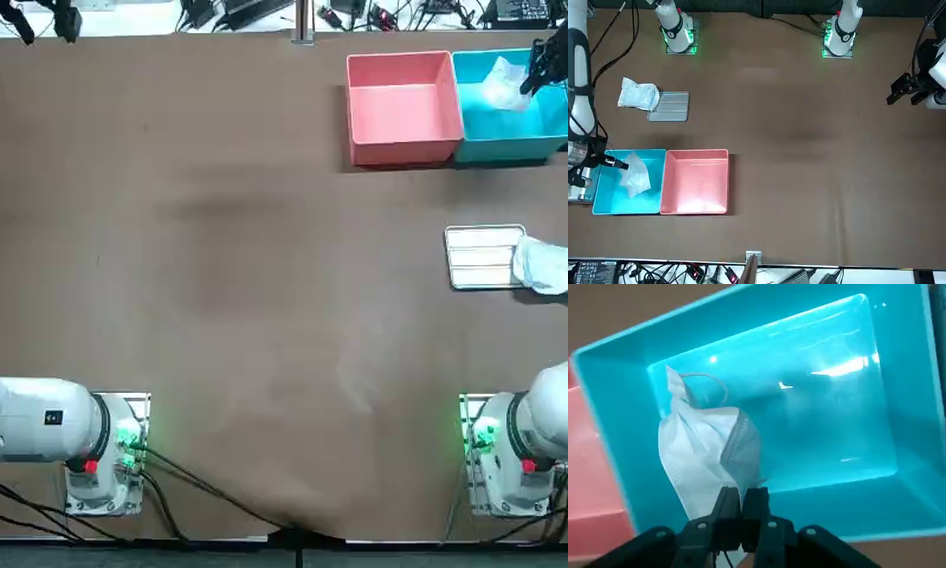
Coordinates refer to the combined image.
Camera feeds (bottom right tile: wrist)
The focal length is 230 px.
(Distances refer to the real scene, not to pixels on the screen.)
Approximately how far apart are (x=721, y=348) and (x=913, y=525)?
0.933 feet

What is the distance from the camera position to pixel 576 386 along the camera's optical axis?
362 millimetres

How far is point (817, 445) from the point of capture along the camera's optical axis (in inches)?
11.73

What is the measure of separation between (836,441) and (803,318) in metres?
0.155

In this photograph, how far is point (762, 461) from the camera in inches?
12.57

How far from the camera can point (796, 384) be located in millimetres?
288

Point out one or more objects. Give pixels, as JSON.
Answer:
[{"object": "used white mask", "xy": [710, 450]}]

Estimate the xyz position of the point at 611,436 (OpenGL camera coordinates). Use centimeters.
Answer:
(-16.7, -1.0, -25.8)

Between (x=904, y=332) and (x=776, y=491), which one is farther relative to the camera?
(x=776, y=491)

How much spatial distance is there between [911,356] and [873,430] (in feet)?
0.336

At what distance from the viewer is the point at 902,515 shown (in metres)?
0.216

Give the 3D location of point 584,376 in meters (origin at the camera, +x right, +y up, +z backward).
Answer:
(-0.186, 0.056, -0.241)

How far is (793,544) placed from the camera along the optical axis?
3.71 inches

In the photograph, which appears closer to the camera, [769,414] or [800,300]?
[800,300]

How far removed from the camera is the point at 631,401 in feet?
0.963

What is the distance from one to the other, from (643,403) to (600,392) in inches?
2.43

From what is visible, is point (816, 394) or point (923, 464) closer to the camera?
point (923, 464)

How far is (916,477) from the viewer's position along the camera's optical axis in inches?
9.48
